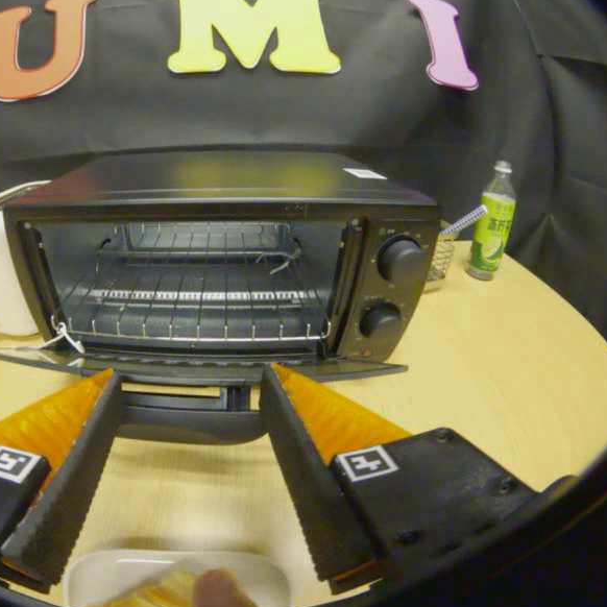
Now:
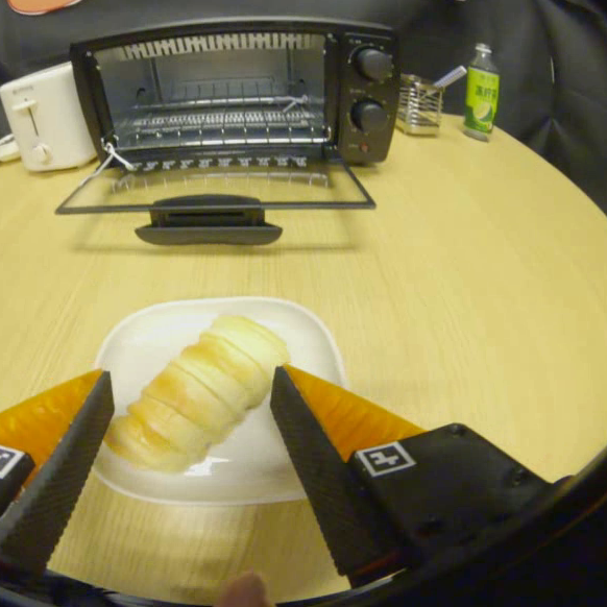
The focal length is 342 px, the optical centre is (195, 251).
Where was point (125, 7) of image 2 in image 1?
[103, 105]
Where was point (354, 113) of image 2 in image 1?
[363, 322]
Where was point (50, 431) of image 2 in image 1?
on the gripper
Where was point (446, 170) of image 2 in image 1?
[451, 343]
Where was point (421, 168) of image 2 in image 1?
[424, 347]
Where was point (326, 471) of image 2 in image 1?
on the gripper
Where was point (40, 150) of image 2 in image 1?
out of view
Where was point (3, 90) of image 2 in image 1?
out of view
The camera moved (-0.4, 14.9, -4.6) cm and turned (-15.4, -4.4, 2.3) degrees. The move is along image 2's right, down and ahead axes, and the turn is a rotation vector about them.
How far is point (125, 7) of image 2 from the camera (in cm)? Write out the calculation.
Match in image 1: (103, 105)
Lens distortion: too large to triangulate
Depth ≈ 54.6 cm
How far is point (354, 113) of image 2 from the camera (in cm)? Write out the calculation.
Match in image 1: (363, 322)
Lens distortion: too large to triangulate
Depth ≈ 28.6 cm
